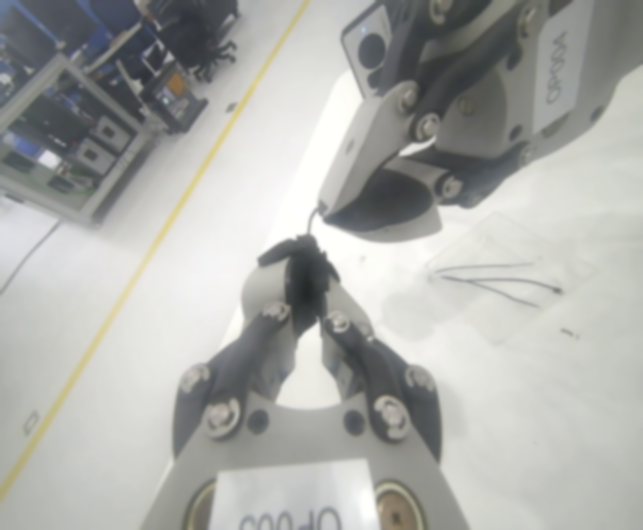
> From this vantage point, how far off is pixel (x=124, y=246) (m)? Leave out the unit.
2.04
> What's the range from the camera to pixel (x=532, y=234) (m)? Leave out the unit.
0.25
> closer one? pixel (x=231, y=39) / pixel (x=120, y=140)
pixel (x=120, y=140)
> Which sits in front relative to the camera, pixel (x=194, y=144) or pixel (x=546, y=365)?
pixel (x=546, y=365)
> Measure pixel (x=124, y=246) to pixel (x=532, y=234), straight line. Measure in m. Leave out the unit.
2.64
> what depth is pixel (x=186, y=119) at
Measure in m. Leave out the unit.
2.44
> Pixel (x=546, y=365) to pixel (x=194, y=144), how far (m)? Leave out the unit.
2.81
